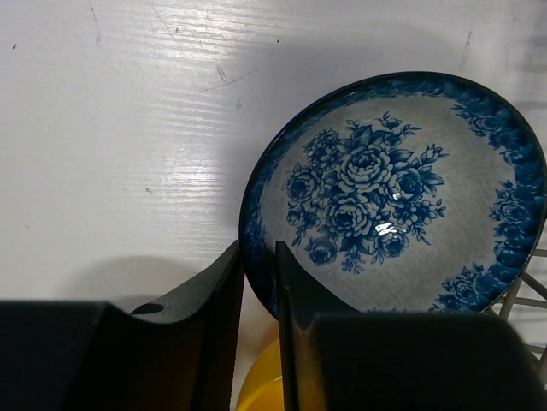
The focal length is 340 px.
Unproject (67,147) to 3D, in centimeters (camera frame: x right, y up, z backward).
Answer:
(-10.4, 3.0, -16.7)

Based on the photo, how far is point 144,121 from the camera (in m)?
0.164

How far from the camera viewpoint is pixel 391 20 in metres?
0.150

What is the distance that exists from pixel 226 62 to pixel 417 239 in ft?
0.419

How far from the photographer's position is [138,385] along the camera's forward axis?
42 millimetres

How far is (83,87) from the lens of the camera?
0.157 m

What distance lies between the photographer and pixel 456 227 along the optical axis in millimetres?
157

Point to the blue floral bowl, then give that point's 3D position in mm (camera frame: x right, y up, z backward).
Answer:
(385,197), at (58, 5, -171)

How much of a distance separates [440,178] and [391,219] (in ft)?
0.104

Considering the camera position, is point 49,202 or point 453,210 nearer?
point 453,210

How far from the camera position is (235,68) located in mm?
156

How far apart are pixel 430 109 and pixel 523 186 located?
47 mm

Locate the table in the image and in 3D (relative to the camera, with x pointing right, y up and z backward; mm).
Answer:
(127,128), at (-72, 39, -165)

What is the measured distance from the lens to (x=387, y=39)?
15.3 cm

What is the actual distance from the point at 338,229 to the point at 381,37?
9.4cm

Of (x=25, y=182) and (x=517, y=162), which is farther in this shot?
(x=25, y=182)

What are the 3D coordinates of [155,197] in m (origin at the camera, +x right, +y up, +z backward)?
(-0.062, 0.006, -0.179)

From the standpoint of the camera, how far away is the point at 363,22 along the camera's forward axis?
0.150 metres

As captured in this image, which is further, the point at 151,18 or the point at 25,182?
the point at 25,182
